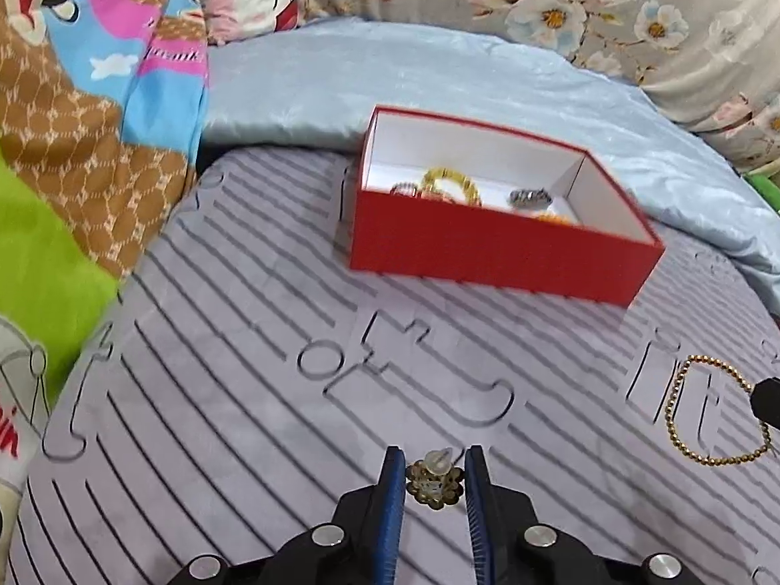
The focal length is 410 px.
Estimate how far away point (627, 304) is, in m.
0.314
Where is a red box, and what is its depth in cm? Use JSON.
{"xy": [502, 260], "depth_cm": 27.6}
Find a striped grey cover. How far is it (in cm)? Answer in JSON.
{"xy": [199, 451], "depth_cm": 17.2}
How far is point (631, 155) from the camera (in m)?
0.521
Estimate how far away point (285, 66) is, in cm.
47.8
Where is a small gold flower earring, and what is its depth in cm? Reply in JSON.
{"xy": [433, 484], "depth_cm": 12.3}
